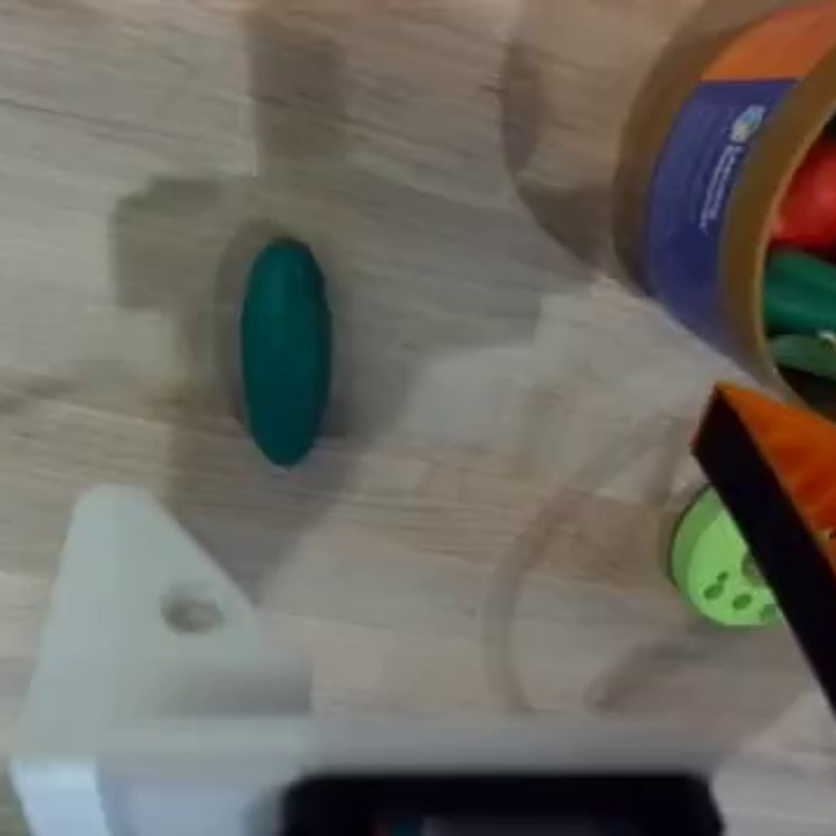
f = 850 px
Query: Report the longest visible dimension of the dark green vegetable at (x=284, y=349). Measure in cm.
Result: 8.6 centimetres
Query: I need the width of the dark green vegetable at (x=284, y=349). Measure in cm.
Result: 3.6 centimetres
Query: Could you figure out which of the dark green vegetable at (x=284, y=349) and the orange bucket at (x=730, y=173) is farther away?
Result: the dark green vegetable
